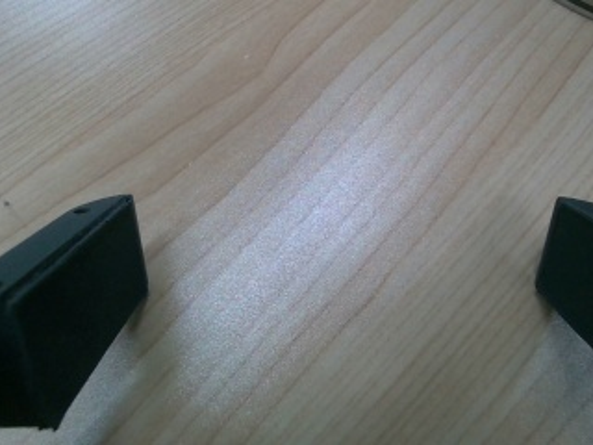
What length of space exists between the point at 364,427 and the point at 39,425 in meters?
0.059

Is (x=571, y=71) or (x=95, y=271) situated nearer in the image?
(x=95, y=271)

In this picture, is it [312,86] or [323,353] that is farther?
[312,86]

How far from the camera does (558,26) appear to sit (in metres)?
0.125

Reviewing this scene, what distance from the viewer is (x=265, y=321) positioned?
0.094 meters

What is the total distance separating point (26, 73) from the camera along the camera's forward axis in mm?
124

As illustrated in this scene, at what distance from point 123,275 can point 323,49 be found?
0.089 meters

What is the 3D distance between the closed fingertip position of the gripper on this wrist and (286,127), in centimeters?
3.9

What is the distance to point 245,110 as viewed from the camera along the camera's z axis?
116mm

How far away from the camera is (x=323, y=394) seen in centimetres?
8.8

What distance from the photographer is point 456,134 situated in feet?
0.364

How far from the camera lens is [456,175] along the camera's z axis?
4.18 inches

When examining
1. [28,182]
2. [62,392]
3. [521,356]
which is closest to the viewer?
[62,392]

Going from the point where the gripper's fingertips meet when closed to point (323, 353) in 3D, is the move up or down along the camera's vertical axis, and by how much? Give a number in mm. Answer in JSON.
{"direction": "down", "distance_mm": 23}

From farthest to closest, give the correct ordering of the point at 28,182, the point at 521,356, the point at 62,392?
1. the point at 28,182
2. the point at 521,356
3. the point at 62,392

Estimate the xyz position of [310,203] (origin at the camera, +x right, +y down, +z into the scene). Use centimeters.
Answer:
(0.4, -0.5, 10.5)

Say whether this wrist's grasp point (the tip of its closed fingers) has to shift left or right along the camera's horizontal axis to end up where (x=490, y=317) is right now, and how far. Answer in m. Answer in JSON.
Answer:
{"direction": "right", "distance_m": 0.029}

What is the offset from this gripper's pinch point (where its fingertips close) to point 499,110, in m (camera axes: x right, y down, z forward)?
(0.043, -0.039, 0.002)

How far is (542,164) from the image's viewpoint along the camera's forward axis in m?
0.106

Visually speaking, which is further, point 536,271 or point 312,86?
point 312,86

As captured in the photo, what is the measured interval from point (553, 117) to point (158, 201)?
0.371 ft

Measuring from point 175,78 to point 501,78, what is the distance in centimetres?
9.8

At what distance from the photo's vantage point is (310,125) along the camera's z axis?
0.114m

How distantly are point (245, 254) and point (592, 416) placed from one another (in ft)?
0.282

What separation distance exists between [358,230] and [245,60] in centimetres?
6.4

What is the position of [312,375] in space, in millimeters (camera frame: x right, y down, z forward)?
(4, 34, 89)

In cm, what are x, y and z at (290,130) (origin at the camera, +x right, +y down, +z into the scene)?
(-0.2, -2.6, 11.3)
